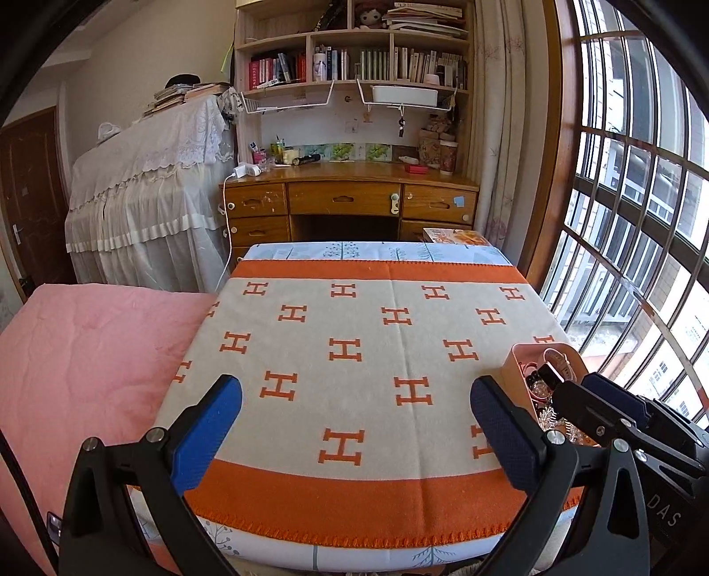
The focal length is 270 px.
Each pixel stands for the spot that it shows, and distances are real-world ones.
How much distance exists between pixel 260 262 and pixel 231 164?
1013 mm

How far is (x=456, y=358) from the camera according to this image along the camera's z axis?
371 millimetres

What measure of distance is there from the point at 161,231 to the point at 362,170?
3.486ft

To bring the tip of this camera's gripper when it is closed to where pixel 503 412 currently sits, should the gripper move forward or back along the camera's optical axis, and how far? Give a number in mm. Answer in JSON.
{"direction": "back", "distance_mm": 51}

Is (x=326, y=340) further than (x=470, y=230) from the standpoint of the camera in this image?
No

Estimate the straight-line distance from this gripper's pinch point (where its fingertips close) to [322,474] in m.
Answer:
0.189

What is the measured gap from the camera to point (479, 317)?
0.442 m

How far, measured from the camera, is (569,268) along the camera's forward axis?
0.746m

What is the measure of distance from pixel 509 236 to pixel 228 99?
1.505 meters

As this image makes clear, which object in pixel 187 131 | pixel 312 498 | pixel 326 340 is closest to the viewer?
pixel 312 498

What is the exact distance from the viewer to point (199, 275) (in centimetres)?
125.5

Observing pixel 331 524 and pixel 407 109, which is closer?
pixel 331 524

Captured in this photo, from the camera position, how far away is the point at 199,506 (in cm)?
19.4

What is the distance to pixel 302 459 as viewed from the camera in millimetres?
258

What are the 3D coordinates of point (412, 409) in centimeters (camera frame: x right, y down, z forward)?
(7.2, 13.2, 30.9)

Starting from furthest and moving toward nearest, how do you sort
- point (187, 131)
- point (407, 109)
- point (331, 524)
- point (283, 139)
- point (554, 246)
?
point (283, 139) > point (407, 109) > point (187, 131) > point (554, 246) > point (331, 524)

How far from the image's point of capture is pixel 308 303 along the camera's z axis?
1.568ft

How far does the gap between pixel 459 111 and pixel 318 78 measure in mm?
751

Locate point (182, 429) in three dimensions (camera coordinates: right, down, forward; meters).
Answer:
(-0.056, 0.042, 0.069)

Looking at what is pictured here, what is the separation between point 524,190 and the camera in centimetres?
87.6

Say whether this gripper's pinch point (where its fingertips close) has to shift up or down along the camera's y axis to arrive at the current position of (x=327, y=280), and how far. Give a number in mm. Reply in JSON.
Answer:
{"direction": "up", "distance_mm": 74}

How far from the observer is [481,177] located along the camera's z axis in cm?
98.5

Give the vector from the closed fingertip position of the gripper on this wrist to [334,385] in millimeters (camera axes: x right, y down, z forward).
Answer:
(-24, 74, 210)

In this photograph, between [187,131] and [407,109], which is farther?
[407,109]

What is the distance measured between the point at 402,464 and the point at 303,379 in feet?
0.555

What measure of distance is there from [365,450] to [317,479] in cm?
6.2

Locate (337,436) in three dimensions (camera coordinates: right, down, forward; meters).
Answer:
(-0.017, 0.154, 0.282)
